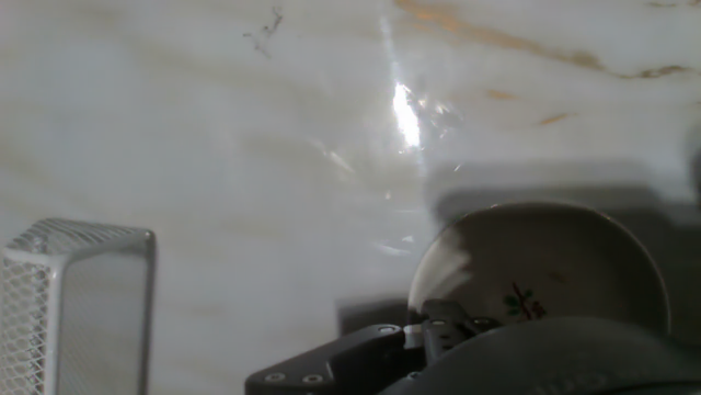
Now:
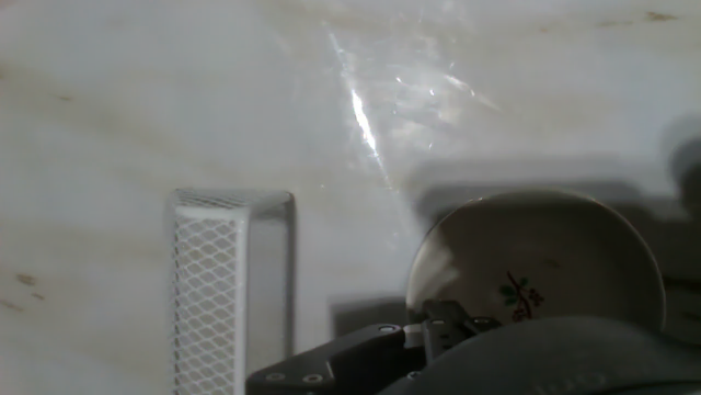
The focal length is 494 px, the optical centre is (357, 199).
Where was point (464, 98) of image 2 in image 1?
[317, 155]
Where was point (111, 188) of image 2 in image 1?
out of view
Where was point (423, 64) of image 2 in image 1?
[281, 120]
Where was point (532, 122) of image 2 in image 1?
[378, 183]
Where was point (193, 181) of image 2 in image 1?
[62, 212]
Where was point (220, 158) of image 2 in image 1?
[88, 193]
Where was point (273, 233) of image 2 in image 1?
[134, 268]
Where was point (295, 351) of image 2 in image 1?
[148, 383]
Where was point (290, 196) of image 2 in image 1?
[150, 235]
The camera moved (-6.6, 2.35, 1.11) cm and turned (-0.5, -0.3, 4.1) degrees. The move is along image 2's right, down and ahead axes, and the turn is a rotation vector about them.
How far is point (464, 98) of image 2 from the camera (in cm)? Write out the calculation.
Same point in image 1: (317, 155)
Lens distortion: small
Without the rotation = (317, 155) rotated by (0.5, 0.3, -4.1) degrees = (316, 154)
Shift in x = 316 − 464 = -148 px
Pixels from centre = 316 − 357 = -41 px
Depth = (focal length × move right − pixels from centre × move ahead) / shift = (494 × (-6.6) − (-41) × 1.11) / (-148) = (-3260.4 − (-45.51)) / (-148) = -3214.89 / (-148) = 21.7 cm
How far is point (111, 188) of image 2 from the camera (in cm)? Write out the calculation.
Same point in image 1: out of view, so can't triangulate
Depth ≈ 24.3 cm
